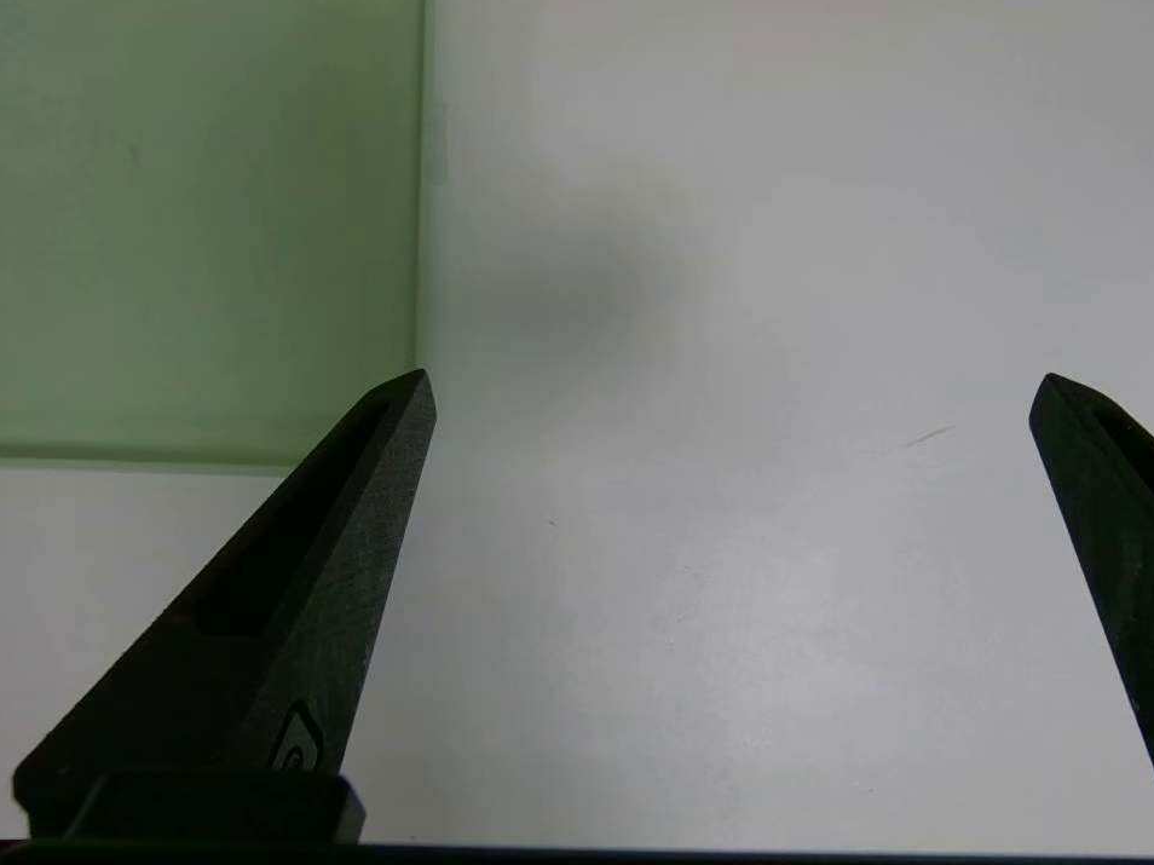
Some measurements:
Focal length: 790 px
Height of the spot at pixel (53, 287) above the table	0.0 cm
